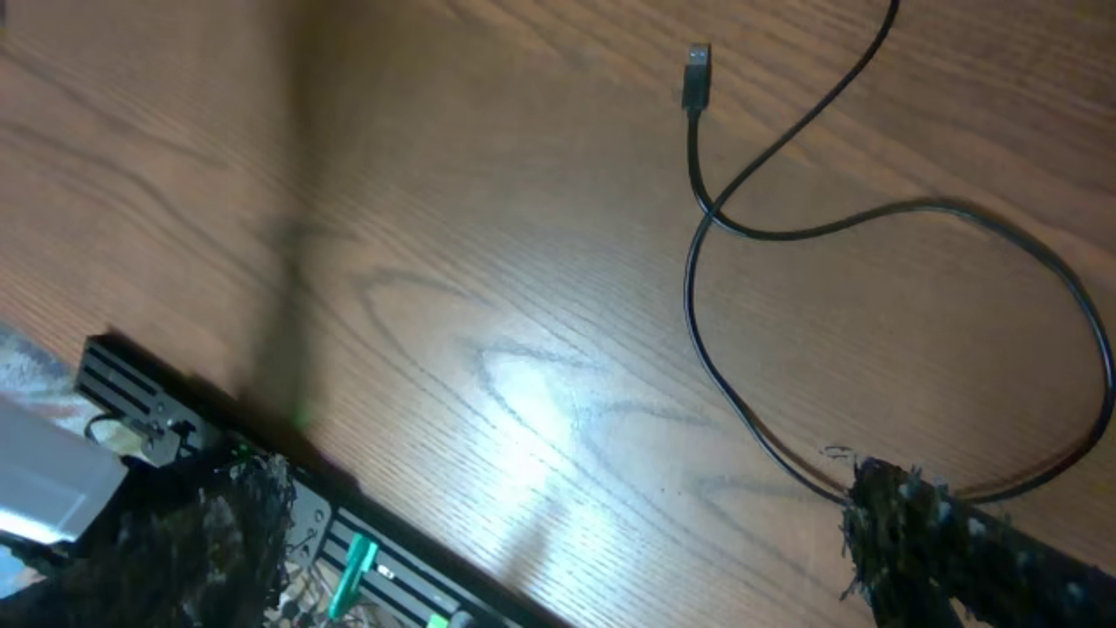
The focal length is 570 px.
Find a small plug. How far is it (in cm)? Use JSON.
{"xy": [700, 61], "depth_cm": 36.3}
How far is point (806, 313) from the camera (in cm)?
36.5
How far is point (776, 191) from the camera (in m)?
0.362
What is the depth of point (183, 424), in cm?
49.0
